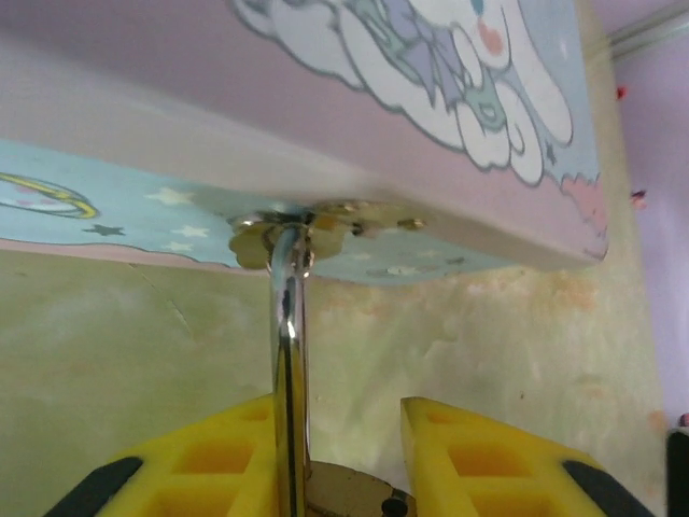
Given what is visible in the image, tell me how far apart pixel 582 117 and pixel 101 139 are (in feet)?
0.388

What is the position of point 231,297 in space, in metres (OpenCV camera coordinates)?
(-0.031, 0.011, 0.116)

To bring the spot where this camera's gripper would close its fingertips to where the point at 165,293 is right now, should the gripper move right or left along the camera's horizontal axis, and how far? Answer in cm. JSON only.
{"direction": "left", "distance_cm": 4.5}

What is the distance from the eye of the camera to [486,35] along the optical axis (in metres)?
0.080

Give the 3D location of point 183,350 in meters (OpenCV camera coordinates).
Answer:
(-0.040, 0.023, 0.104)

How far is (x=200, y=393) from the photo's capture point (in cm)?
10.5

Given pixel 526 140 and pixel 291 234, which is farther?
pixel 526 140

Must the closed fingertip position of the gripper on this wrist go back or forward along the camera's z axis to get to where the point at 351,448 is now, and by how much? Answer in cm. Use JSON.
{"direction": "forward", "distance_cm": 4.1}

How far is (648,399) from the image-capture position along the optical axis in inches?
16.41

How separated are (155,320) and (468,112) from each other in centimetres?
8.2

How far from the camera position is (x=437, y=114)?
63mm

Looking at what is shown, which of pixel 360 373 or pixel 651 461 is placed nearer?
pixel 360 373

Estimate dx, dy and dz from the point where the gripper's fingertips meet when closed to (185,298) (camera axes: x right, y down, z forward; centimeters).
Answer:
(-4.1, -2.0, 1.1)

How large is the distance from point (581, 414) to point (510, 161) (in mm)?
271

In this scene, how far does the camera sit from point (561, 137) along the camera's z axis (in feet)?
0.330

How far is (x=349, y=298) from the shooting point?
0.147 m

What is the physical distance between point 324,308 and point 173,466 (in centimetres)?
8.0

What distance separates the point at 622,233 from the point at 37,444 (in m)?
0.531

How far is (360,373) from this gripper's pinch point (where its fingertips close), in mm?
51

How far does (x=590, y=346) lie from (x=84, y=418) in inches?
13.22

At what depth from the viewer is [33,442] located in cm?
8.1

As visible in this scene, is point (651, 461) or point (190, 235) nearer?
point (190, 235)

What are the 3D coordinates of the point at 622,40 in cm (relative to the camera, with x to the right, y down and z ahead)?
(41.2, -32.3, 62.1)

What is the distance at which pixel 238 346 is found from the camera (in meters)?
0.115

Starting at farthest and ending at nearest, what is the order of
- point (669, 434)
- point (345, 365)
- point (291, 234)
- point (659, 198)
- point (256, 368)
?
1. point (659, 198)
2. point (669, 434)
3. point (345, 365)
4. point (256, 368)
5. point (291, 234)

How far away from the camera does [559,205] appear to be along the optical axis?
9.2 centimetres

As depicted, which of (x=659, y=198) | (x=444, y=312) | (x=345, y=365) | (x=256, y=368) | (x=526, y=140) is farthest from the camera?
(x=659, y=198)
